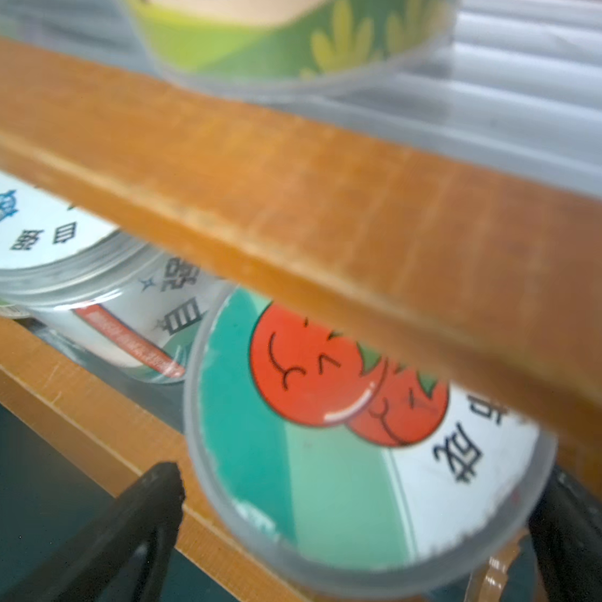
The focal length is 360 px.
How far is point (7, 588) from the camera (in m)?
0.27
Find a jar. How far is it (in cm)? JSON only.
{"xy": [372, 478], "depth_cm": 6.5}
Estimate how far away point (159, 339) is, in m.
0.14
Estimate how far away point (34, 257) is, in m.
0.11
